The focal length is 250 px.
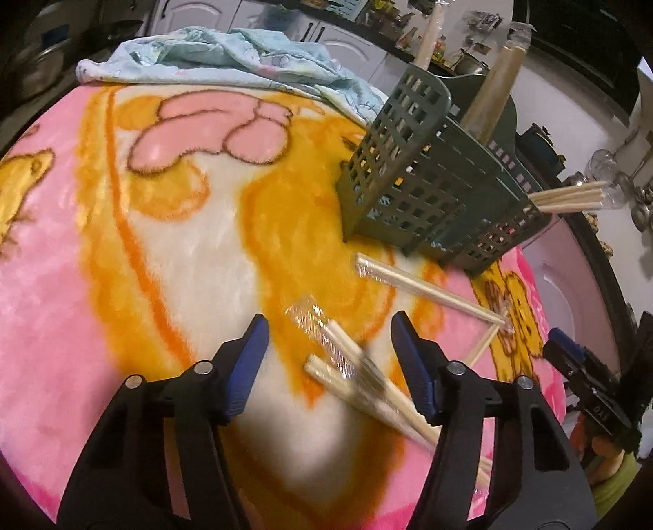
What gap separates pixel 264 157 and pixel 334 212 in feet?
0.240

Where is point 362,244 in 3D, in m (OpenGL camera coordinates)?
(0.026, 0.011, -0.182)

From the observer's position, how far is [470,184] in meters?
0.141

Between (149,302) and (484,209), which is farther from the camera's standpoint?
(484,209)

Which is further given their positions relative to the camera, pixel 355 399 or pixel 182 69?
pixel 182 69

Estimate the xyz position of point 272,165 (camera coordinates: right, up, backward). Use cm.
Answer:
(-4.2, 7.4, -18.6)

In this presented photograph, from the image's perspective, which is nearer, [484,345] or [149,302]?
[149,302]

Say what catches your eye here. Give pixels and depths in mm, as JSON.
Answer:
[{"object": "dark green slotted utensil holder", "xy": [433, 196], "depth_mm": 152}, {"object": "crumpled light blue cloth", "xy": [229, 57], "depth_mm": 243}]

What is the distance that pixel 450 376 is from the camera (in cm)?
6.6

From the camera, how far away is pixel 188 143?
158 mm

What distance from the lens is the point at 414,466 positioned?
4.08 inches

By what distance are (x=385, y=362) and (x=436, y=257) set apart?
11.9cm

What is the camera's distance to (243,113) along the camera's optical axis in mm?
211

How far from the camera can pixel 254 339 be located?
9.6 cm

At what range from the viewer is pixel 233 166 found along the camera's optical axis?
166 mm

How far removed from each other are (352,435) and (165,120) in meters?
0.266

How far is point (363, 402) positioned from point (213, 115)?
0.257 m

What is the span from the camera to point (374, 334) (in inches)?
5.70
